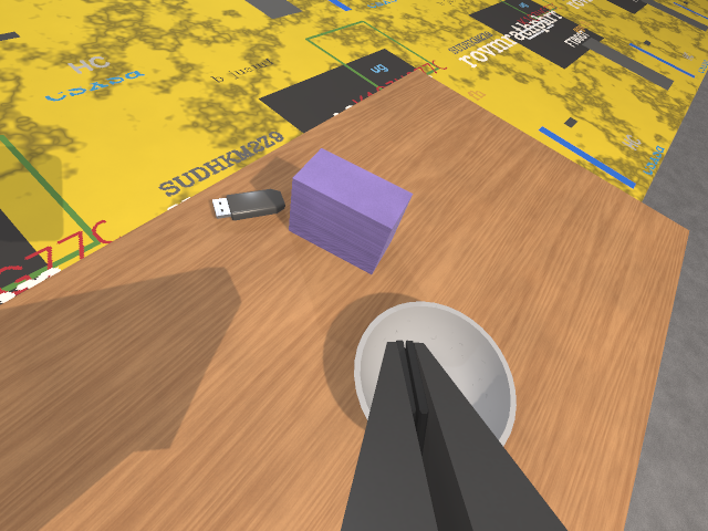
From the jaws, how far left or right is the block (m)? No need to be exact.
Left by 0.02 metres.
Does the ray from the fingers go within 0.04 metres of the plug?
No.
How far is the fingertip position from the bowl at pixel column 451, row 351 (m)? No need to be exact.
0.12 metres.
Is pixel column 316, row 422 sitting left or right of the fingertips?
Left.
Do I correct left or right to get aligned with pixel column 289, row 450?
Left.
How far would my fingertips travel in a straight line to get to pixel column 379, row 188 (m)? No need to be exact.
0.13 metres.
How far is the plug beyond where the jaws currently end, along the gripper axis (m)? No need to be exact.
0.15 metres.
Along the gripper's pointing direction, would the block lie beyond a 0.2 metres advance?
No.
